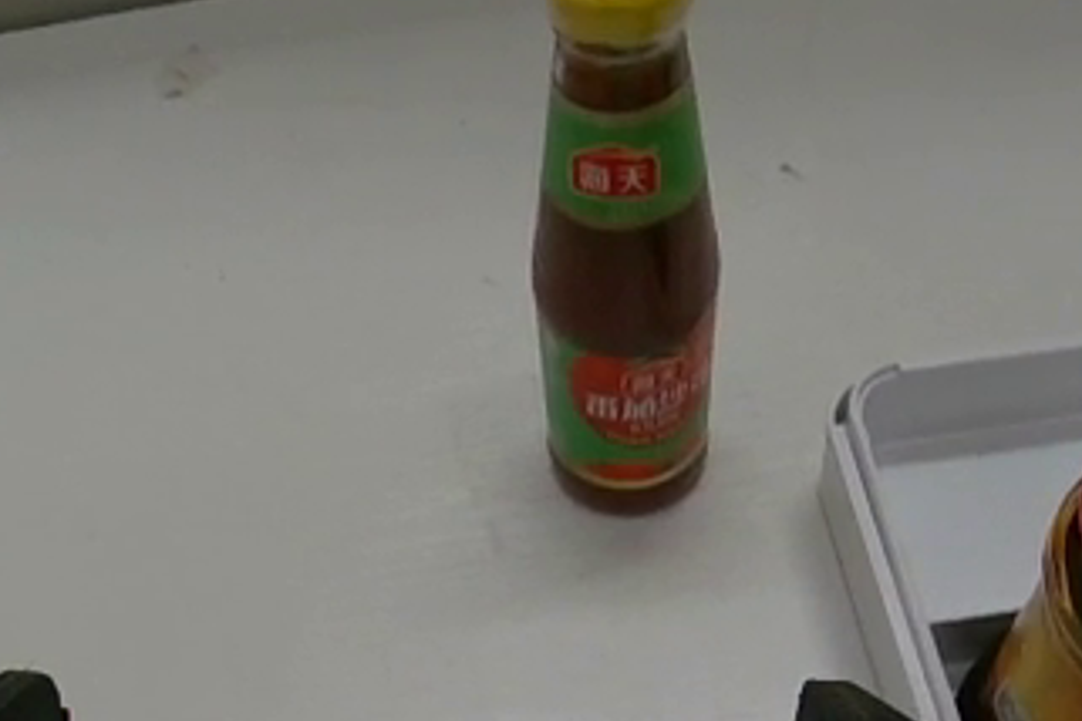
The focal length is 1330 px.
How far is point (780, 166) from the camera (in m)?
0.510
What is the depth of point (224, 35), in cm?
58.9
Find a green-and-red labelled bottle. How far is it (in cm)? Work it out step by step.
Pixel: (621, 267)
Endpoints: (541, 212), (709, 212)
Apparent size = 709 − 541 = 168 px
Physical size ≈ 4.3 cm
Distance = focal length × physical size ÷ apparent size = 1330 × 4.3 ÷ 168 = 34.0 cm
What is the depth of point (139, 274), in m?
0.519
